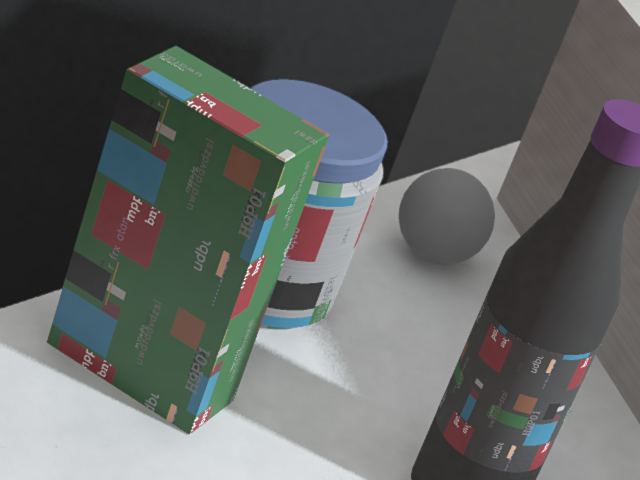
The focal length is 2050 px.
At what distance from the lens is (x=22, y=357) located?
3.399 ft

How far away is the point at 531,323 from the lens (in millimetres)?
968

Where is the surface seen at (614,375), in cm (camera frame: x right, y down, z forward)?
(17.0, 7.8, 118.4)

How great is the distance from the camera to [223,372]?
1.020 meters

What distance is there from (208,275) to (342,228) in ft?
0.420

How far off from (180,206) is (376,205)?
30.8cm

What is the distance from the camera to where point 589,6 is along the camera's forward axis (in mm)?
1235

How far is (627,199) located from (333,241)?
20.0 centimetres

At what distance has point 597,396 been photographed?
45.96 inches

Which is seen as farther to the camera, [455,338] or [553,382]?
[455,338]

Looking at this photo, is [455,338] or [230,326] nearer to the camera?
[230,326]

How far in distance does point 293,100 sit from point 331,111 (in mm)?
21

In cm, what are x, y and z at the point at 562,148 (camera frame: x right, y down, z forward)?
(14.8, -5.6, 125.3)

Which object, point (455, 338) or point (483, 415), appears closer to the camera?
point (483, 415)

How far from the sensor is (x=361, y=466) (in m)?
1.047

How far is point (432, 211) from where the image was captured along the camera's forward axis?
1198mm

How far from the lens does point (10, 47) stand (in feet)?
4.898

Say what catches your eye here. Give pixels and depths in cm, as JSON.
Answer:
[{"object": "bottle", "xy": [540, 321], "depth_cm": 96.5}, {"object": "ball", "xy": [446, 216], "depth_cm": 119.6}]
